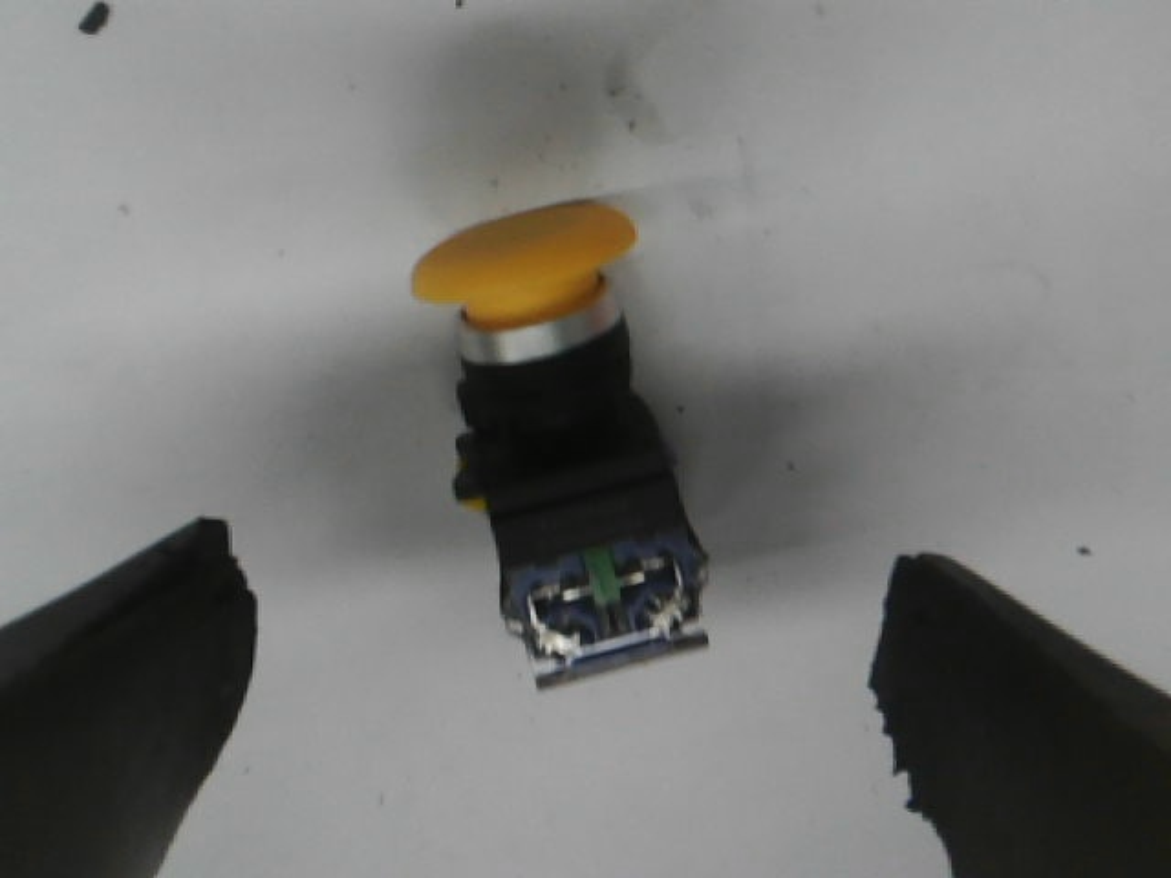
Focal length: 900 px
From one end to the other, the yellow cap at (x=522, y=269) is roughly 3.5 cm.
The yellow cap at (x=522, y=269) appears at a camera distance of 13.3 cm.
